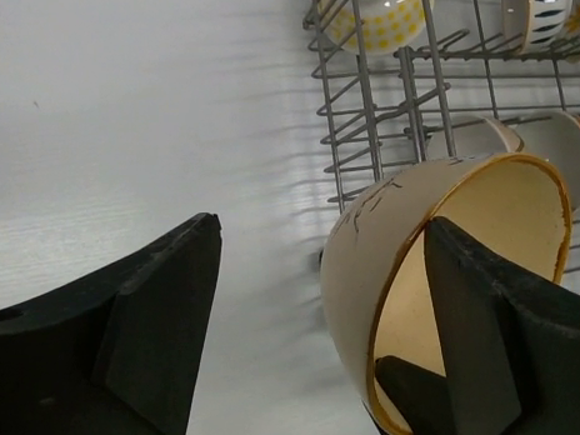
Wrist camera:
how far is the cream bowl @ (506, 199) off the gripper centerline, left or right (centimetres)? right: 7.4
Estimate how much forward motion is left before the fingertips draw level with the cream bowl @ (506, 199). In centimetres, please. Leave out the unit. 3.6
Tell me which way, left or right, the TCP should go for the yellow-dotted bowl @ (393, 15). right
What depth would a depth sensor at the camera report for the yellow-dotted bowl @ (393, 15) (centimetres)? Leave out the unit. 45.9
